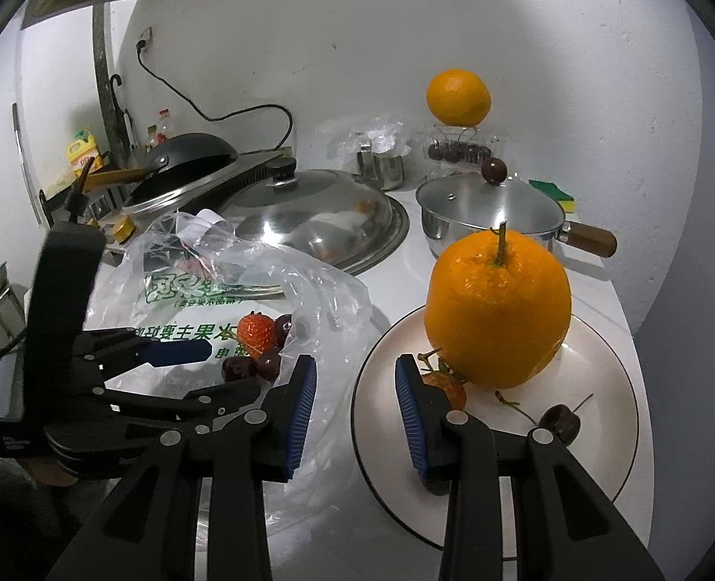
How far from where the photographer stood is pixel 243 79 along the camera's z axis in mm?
546

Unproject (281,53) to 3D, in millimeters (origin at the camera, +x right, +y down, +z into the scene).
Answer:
(-172, -536, 477)

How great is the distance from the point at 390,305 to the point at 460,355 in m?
0.12

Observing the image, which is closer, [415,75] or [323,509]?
[323,509]

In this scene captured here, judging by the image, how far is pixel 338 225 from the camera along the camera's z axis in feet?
1.07

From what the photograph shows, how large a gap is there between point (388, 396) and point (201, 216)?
0.28m

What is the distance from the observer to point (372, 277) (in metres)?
0.30

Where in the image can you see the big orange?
(498,308)

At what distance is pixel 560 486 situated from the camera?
0.05m

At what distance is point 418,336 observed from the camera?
201mm

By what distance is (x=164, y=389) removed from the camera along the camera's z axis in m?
0.20

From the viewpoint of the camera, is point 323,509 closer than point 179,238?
Yes

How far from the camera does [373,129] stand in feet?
1.40

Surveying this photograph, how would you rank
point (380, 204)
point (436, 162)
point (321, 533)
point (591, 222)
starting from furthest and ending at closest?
point (591, 222), point (436, 162), point (380, 204), point (321, 533)

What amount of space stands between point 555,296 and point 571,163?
18.79 inches

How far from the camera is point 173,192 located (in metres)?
0.39

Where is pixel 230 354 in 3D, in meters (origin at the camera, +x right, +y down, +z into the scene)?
(-0.111, 0.056, 0.232)

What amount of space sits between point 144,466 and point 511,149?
608mm

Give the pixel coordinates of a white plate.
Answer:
[609,402]
